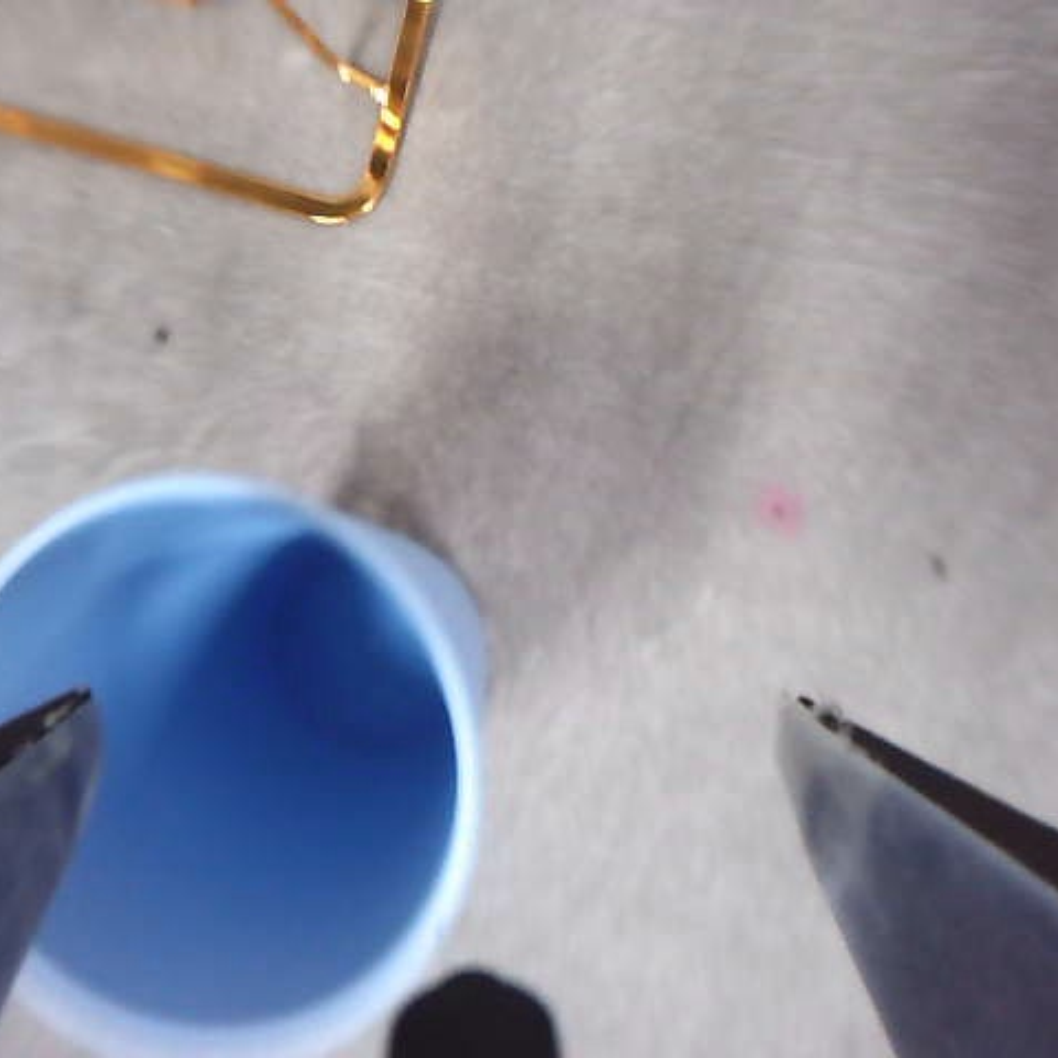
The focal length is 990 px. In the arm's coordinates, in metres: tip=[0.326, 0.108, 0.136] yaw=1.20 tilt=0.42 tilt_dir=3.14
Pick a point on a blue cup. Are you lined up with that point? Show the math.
Blue cup: pixel (278, 655)
Where the gripper would land: (539, 655)
Gap right in the image ≈ -0.066 m
Gap up in the image ≈ -0.002 m
Image right, in the arm's axes = (cos(yaw), sin(yaw)) = (cos(1.20), sin(1.20)) = (0.362, 0.932)
Image up, in the arm's axes = (-sin(yaw), cos(yaw)) = (-0.932, 0.362)
Move = gap right × image right + gap up × image up = -0.066 × (0.362, 0.932) + (-0.002) × (-0.932, 0.362) = (-0.022, -0.062) m
Target = tip + move = (0.326, 0.108) + (-0.022, -0.062) = (0.304, 0.046) m
Length of the move = √((-0.022)² + (-0.062)²) = 0.066 m
Lined up (within 0.02 m)? 0.066 ≥ 0.02, so no
